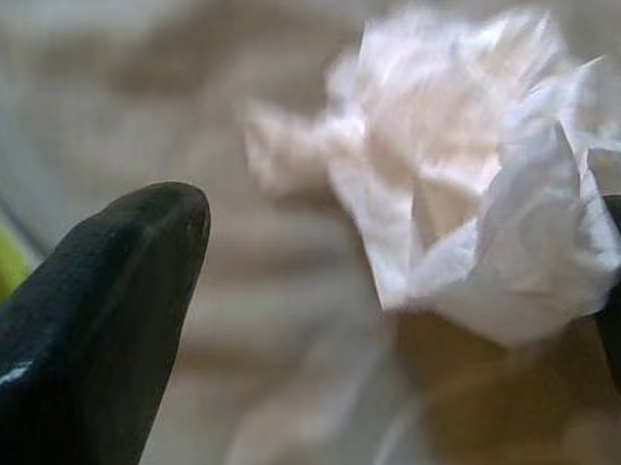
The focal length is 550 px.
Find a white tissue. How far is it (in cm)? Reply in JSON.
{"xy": [468, 145], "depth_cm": 10.3}
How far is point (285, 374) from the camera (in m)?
0.128
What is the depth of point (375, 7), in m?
0.172
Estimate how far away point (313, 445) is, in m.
0.126
